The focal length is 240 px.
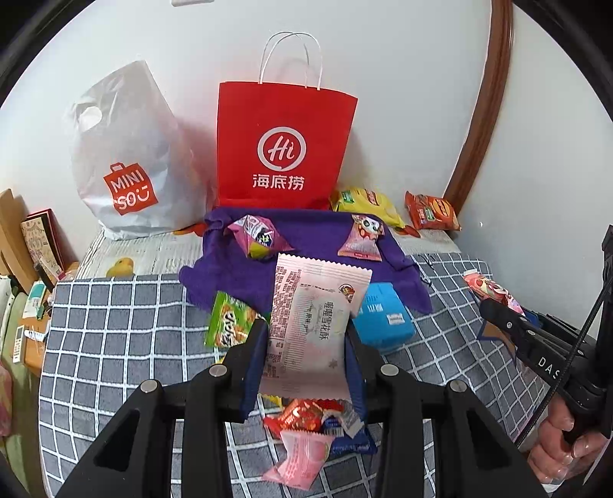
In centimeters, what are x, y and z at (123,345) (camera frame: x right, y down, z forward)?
(-23.6, 10.4, 23.1)

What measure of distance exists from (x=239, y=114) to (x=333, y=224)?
28.0 centimetres

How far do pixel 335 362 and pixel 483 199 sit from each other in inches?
29.33

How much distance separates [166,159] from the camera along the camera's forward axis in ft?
0.966

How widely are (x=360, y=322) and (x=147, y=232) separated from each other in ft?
1.341

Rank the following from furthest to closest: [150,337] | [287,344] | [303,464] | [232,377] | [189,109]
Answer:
[189,109], [150,337], [303,464], [287,344], [232,377]

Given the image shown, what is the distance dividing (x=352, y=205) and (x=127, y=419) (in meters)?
0.515

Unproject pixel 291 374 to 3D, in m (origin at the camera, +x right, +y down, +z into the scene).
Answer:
(-0.005, 0.050, 0.102)

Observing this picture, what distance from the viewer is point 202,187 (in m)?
0.404

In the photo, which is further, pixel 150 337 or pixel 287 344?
pixel 150 337

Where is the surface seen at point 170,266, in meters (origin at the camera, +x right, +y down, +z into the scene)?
(-0.217, 0.001, 0.345)

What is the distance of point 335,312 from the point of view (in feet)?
0.342

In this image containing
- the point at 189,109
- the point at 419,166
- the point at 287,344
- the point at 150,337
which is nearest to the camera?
the point at 287,344

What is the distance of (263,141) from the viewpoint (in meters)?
0.356

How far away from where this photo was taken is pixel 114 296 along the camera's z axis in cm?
26.8

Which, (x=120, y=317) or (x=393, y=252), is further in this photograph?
(x=393, y=252)

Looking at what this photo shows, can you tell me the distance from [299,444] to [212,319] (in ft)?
0.546

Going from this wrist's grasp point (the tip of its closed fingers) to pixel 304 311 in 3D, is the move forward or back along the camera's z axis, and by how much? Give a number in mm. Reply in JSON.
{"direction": "back", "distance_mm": 27}

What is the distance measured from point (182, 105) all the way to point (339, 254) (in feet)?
1.464

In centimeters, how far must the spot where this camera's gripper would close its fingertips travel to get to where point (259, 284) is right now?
22.1

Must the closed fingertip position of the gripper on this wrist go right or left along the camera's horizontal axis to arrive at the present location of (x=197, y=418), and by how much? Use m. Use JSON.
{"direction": "left", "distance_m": 0.029}

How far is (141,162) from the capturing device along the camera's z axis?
0.908ft

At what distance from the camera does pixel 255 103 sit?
304 mm

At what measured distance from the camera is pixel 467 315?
367mm

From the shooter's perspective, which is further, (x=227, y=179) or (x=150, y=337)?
(x=227, y=179)

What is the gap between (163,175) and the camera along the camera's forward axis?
31.0 centimetres

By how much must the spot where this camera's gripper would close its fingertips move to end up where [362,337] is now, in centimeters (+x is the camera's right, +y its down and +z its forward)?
(6.7, 4.5, 11.9)
